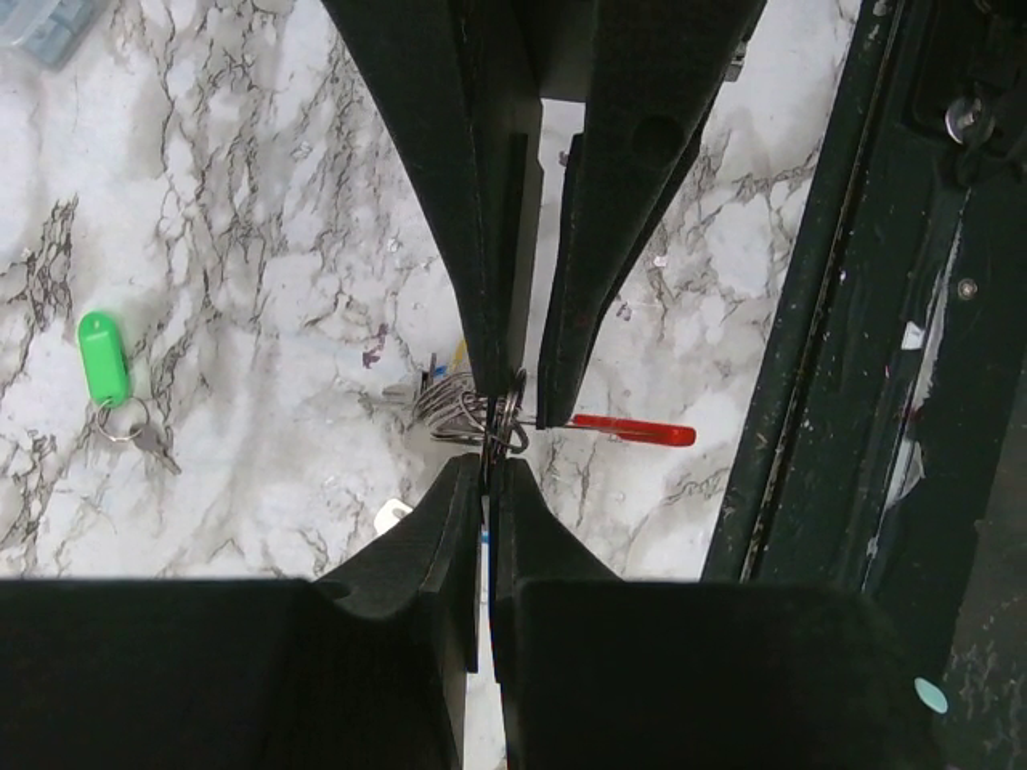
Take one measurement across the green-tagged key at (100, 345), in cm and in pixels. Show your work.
True span ≈ 4.9 cm
Edges: (93, 312), (113, 406)
Apparent span = √((113 - 93)² + (406 - 312)²) = 96 px
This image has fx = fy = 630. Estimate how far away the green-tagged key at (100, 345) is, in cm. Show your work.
Distance = focal length · true span / apparent span = 630 · 4.9 / 96 = 32.2 cm
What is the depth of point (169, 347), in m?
0.323
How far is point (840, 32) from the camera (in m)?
0.363
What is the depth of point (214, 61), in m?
0.327
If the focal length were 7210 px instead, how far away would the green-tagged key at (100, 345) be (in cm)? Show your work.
Distance = focal length · true span / apparent span = 7210 · 4.9 / 96 = 368.0 cm
